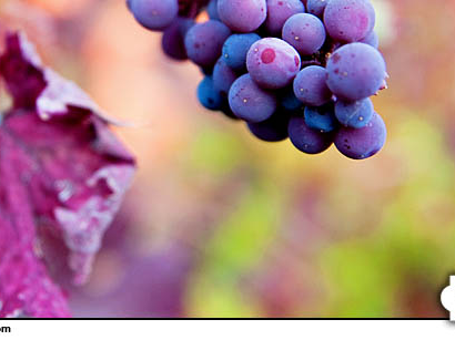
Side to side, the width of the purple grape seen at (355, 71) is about 0.011 m.
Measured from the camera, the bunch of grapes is 0.185 m away.
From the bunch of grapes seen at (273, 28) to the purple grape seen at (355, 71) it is 0.023 m.
